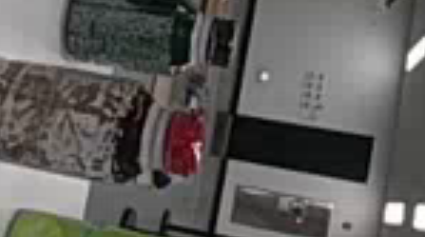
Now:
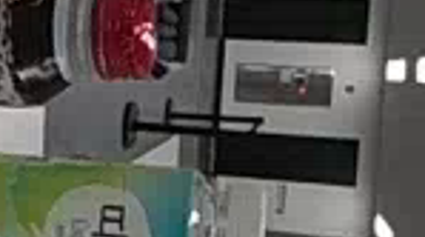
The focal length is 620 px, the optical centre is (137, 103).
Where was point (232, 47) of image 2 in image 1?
[234, 167]
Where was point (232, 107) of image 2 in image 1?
[227, 227]
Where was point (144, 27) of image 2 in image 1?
[196, 144]
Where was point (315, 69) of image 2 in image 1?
[313, 201]
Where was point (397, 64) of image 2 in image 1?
[396, 207]
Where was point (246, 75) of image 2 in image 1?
[245, 198]
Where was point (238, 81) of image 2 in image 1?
[236, 202]
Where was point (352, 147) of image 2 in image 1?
out of view
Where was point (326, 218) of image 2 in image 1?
out of view
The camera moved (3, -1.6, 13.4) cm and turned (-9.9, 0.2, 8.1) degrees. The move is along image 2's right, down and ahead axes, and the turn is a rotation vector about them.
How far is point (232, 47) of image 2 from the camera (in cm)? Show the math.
Match in image 1: (234, 167)
Lens distortion: small
Corrected for the turn = (234, 167) rotated by (9.9, -0.2, -8.1) degrees = (232, 46)
Shift in y = 46 - 47 = -1 px, too small to triangulate
Estimated depth ≈ 1045.9 cm
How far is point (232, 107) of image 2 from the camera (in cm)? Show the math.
Match in image 1: (227, 227)
Lens distortion: small
Corrected for the turn = (227, 227) rotated by (9.9, -0.2, -8.1) degrees = (232, 105)
Shift in y = 105 - 107 = -2 px, too small to triangulate
Estimated depth ≈ 1055.7 cm
